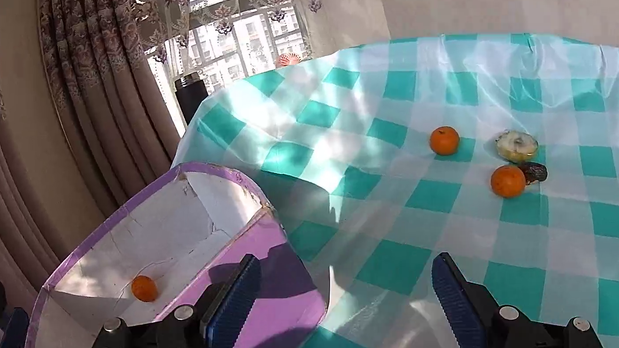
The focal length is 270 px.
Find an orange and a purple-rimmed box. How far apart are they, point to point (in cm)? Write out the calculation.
Orange: pixel (445, 137), depth ≈ 37.6 cm
Purple-rimmed box: pixel (185, 233), depth ≈ 33.9 cm
Offset in the image plane ≈ 40.2 cm
Depth offset = 37.6 - 33.9 = 3.7 cm
Total distance = √(offset in the image plane² + depth offset²) = √(40.2² + 3.7²) = 40.4 cm
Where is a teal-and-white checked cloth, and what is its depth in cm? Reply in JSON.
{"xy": [332, 135], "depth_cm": 39.9}
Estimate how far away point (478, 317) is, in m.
0.07
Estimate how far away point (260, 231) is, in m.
0.16
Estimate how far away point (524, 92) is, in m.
0.34
